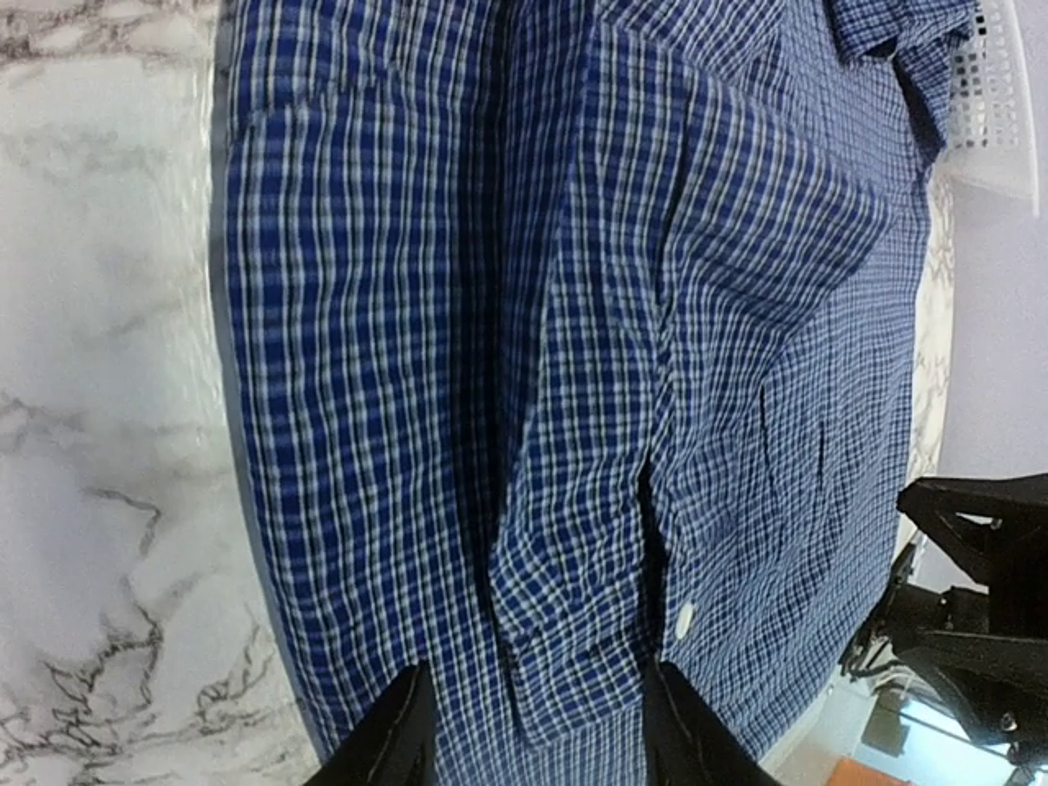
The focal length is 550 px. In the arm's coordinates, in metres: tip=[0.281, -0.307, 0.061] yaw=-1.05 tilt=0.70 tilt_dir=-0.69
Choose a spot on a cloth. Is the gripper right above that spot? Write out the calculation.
Cloth: pixel (573, 262)
Going straight down, the gripper lands at: (428, 598)
Error right in the picture ≈ 0.043 m
Error up in the picture ≈ 0.078 m
Picture right, in the arm's axes = (cos(yaw), sin(yaw)) = (cos(-1.05), sin(-1.05)) = (0.498, -0.867)
Picture up, in the arm's axes = (-sin(yaw), cos(yaw)) = (0.867, 0.498)
Move = error right * picture right + error up * picture up = 0.043 * (0.498, -0.867) + 0.078 * (0.867, 0.498) = (0.089, 0.002) m
Goal = tip + move = (0.281, -0.307) + (0.089, 0.002) = (0.370, -0.305) m
Length of the move = sqrt(0.089^2 + 0.002^2) = 0.089 m
Lined up (within 0.02 m)? 0.089 >= 0.02, so no
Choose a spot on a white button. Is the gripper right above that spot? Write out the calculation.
White button: pixel (685, 618)
Going straight down, the gripper lands at: (428, 598)
Error right in the picture ≈ 0.084 m
Error up in the picture ≈ -0.036 m
Picture right, in the arm's axes = (cos(yaw), sin(yaw)) = (cos(-1.05), sin(-1.05)) = (0.498, -0.867)
Picture up, in the arm's axes = (-sin(yaw), cos(yaw)) = (0.867, 0.498)
Move = error right * picture right + error up * picture up = 0.084 * (0.498, -0.867) + (-0.036) * (0.867, 0.498) = (0.011, -0.091) m
Goal = tip + move = (0.281, -0.307) + (0.011, -0.091) = (0.292, -0.398) m
Length of the move = sqrt(0.011^2 + (-0.091)^2) = 0.092 m
Lined up (within 0.02 m)? 0.092 >= 0.02, so no
